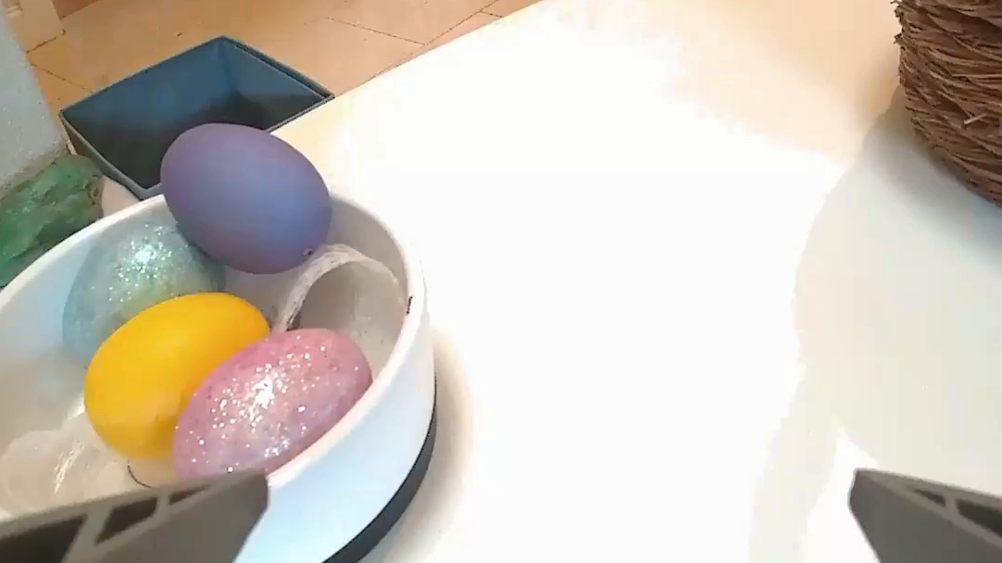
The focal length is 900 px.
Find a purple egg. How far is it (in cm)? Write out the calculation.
Position in the image: (242, 193)
Opposite edges: (184, 131), (304, 262)
Apparent size = √((304 − 184)² + (262 − 131)²) = 178 px
Physical size ≈ 5.3 cm
Depth = focal length × physical size / apparent size = 900 × 5.3 / 178 = 26.8 cm
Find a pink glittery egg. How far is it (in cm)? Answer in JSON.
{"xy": [270, 405], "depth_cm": 21.6}
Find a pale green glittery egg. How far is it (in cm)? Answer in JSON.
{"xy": [136, 278], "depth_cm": 25.9}
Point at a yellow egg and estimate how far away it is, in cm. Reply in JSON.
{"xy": [165, 369], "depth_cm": 23.2}
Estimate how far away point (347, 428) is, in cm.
21.1
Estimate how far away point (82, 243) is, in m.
0.276
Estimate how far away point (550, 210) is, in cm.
35.4
